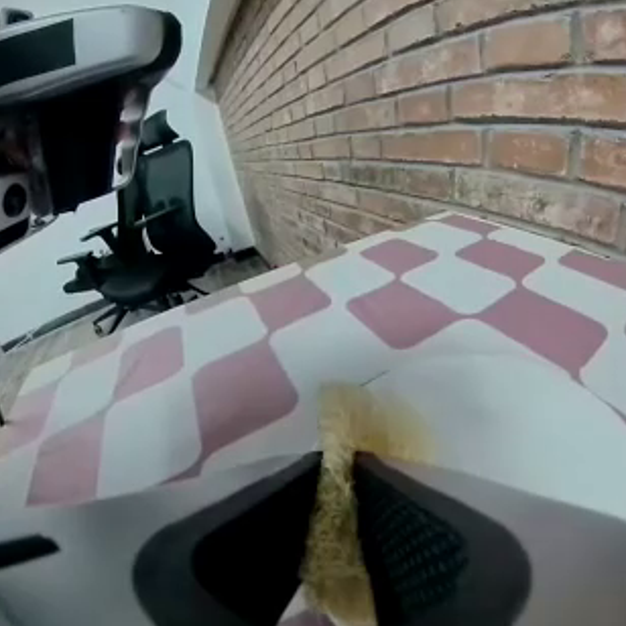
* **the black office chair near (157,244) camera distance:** 157.9 centimeters
